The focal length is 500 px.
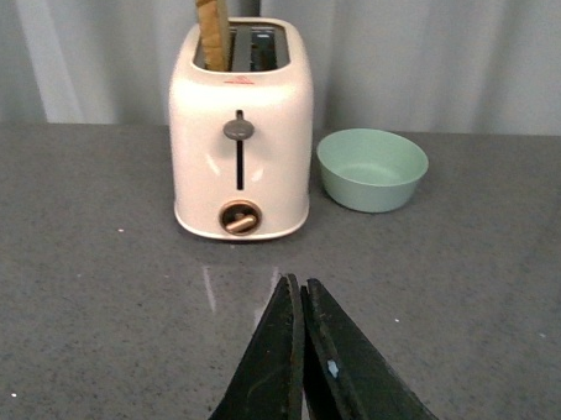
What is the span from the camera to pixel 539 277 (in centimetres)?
47.2

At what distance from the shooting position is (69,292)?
16.72 inches

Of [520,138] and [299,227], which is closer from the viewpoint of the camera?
[299,227]

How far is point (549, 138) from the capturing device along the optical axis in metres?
0.713

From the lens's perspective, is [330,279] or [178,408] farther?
[330,279]

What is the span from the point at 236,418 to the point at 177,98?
36.7 cm

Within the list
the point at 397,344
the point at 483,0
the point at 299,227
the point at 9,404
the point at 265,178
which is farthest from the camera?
the point at 483,0

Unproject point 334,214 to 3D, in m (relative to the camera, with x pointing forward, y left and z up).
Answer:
(0.536, -0.057, -0.004)

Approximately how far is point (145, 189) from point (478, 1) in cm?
46.4

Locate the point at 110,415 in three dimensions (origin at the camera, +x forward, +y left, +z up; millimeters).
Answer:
(335, 116, -141)

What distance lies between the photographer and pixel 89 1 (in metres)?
0.587

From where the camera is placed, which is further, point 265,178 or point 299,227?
point 299,227

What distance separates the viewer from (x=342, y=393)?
7.0 centimetres

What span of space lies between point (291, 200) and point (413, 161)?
7.31 inches

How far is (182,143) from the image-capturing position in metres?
0.418

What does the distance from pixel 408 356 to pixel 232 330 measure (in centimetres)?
13.8

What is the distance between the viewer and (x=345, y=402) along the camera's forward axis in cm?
6.9

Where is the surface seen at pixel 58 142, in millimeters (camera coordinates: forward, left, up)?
(647, 301, 91)

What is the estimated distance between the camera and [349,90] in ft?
2.180

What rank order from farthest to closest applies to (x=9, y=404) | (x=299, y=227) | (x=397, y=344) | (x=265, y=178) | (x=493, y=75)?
(x=493, y=75) → (x=299, y=227) → (x=265, y=178) → (x=397, y=344) → (x=9, y=404)

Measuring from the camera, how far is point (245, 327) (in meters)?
0.403

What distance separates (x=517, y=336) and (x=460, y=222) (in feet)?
0.498

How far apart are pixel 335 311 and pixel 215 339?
32.3 cm
